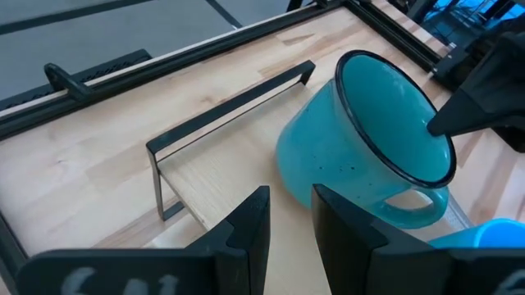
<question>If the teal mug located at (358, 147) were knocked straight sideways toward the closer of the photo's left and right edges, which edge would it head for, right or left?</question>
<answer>right</answer>
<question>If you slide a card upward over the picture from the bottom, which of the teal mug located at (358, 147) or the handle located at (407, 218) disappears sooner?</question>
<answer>the handle</answer>
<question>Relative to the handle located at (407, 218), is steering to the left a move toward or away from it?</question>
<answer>away from</answer>
